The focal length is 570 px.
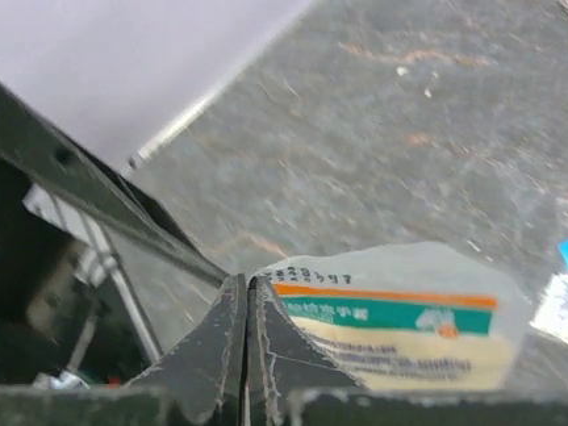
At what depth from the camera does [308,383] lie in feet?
0.263

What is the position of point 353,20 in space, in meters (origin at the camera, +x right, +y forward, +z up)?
(0.082, 0.695, 0.232)

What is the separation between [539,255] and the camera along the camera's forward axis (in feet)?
1.504

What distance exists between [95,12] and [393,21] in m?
0.357

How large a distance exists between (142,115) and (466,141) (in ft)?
1.501

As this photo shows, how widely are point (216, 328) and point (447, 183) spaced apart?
0.456 meters

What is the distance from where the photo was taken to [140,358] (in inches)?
22.57

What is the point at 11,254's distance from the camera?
0.739 feet

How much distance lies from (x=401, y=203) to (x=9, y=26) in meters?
0.484

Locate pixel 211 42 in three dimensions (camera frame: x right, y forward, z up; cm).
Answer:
(-10.2, 78.7, 23.6)

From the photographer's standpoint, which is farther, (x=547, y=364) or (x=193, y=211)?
(x=193, y=211)

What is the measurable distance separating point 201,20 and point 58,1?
0.188 m

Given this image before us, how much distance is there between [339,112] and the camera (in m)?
0.630

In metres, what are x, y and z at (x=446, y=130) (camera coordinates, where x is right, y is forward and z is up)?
(0.155, 0.557, 0.079)

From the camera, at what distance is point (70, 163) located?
20.2cm

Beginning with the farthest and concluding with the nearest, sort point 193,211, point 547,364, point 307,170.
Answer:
point 193,211 → point 307,170 → point 547,364

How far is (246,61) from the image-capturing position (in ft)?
2.458

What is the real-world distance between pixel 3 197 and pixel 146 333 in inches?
16.07

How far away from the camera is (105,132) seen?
2.576 ft

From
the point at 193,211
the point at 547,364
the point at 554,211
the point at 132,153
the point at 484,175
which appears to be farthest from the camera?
the point at 132,153

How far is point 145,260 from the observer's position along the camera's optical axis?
2.136 feet

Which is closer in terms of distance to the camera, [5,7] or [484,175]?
[484,175]

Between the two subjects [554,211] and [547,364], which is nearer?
[547,364]
